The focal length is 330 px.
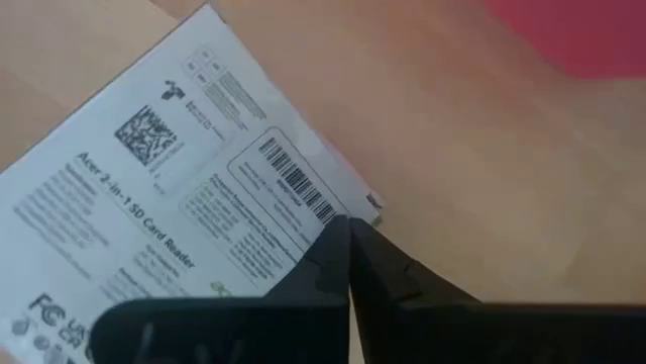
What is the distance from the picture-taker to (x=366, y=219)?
0.355ft

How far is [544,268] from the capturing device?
0.394 ft

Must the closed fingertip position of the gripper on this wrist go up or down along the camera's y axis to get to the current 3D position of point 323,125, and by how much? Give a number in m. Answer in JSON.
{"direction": "up", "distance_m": 0.037}

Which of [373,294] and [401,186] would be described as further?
[401,186]

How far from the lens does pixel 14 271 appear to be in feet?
0.311

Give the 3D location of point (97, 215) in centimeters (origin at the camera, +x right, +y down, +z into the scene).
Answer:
(-6.7, 1.1, 9.6)

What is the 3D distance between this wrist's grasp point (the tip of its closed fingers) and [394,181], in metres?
0.024

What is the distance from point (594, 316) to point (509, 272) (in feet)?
0.306

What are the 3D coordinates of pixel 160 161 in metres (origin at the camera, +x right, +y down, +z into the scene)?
(-0.049, -0.005, 0.097)

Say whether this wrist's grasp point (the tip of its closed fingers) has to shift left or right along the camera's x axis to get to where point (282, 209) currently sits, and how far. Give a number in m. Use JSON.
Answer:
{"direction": "left", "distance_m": 0.023}

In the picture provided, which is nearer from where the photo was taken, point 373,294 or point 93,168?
point 373,294

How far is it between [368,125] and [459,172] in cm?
3.7

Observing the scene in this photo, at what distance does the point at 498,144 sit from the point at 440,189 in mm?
26

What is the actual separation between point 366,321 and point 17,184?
106 millimetres

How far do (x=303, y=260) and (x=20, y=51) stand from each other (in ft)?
0.399

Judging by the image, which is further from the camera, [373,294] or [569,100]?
[569,100]

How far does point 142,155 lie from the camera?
0.097m

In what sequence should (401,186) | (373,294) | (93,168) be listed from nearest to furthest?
(373,294)
(93,168)
(401,186)

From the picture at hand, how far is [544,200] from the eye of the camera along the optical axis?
4.65 inches

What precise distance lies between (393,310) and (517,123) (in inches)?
3.55

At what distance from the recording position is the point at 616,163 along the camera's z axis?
0.118 m

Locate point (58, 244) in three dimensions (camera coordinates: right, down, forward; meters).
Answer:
(-0.079, 0.019, 0.096)

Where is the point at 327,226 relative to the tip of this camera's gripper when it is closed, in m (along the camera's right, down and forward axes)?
(-0.009, -0.005, -0.015)

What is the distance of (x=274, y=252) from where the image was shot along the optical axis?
10.2 cm

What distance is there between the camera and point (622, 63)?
0.342 ft

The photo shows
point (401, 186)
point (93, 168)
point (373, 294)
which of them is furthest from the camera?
point (401, 186)

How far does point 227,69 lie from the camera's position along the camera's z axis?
0.099 m
